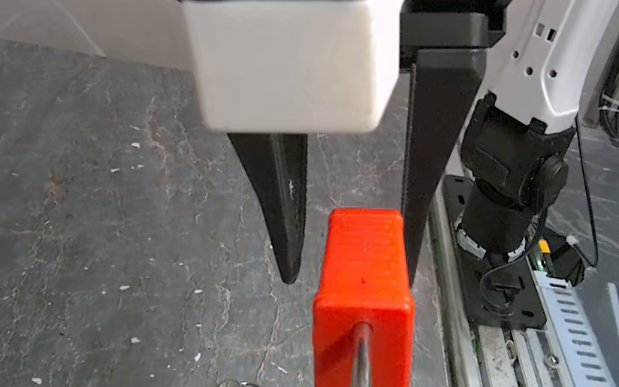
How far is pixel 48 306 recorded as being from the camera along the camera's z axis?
0.403 m

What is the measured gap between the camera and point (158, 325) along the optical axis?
39.7cm

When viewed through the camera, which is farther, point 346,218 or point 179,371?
point 179,371

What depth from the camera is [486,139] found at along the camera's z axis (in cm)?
41.3

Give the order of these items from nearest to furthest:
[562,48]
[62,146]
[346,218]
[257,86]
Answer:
[257,86] < [346,218] < [562,48] < [62,146]

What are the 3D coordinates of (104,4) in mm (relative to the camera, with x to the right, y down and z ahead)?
(-287, -253, 745)

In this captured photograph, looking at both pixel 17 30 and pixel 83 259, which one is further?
pixel 17 30

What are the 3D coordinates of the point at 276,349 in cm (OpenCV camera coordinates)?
(-2.3, 10.9, 39.1)

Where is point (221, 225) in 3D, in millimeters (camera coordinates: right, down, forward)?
(-80, 27, 489)

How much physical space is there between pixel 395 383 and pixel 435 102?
7.8cm

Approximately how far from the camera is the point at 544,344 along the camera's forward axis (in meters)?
0.413

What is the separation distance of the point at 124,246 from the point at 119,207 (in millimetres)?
52

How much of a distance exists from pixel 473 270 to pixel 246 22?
0.426 meters

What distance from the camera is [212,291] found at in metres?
0.427

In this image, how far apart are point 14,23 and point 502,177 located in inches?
28.43

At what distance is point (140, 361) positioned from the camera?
375mm

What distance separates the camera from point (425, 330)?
1.373ft

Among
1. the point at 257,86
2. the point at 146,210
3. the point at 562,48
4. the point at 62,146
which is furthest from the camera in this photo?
the point at 62,146

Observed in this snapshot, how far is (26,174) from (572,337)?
1.716 feet

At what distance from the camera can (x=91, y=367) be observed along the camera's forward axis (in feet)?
1.206

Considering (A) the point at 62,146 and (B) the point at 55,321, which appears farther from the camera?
(A) the point at 62,146

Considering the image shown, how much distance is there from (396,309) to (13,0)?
2.724 feet

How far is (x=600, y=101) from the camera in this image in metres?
0.720
